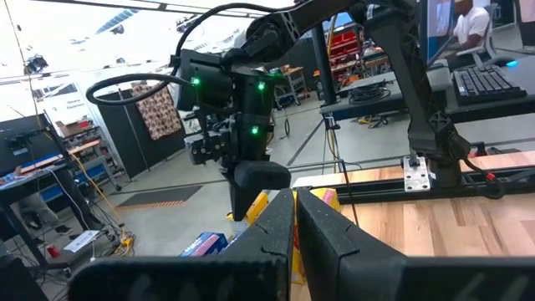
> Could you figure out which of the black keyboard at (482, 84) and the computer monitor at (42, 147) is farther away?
The computer monitor.
